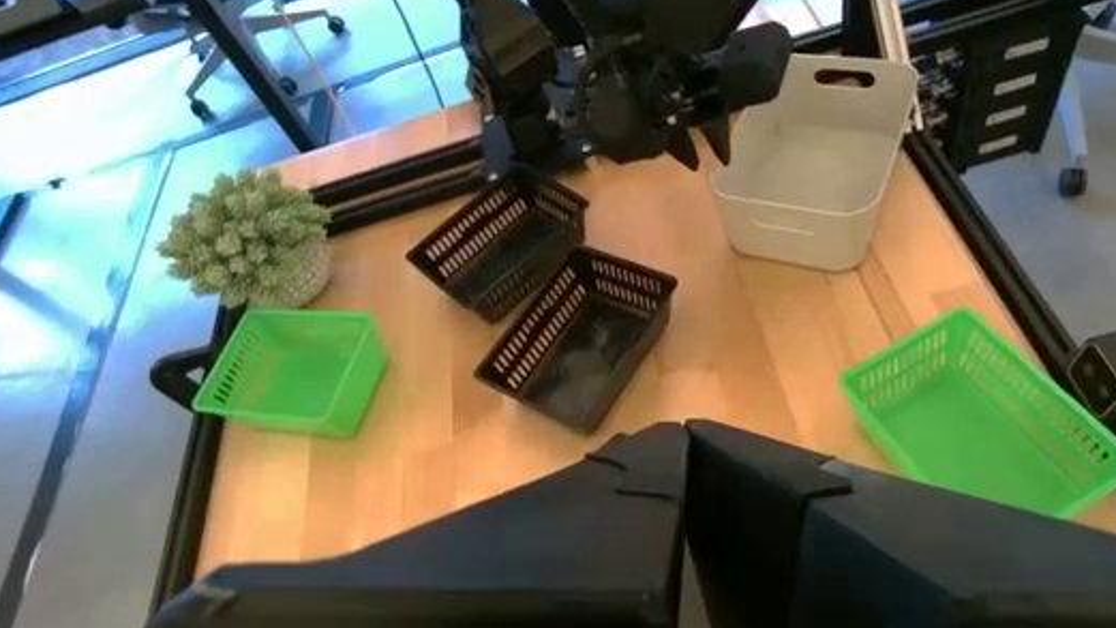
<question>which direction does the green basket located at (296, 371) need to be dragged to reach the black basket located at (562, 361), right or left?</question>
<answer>right</answer>
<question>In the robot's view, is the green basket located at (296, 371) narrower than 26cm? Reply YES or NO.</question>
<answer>YES</answer>
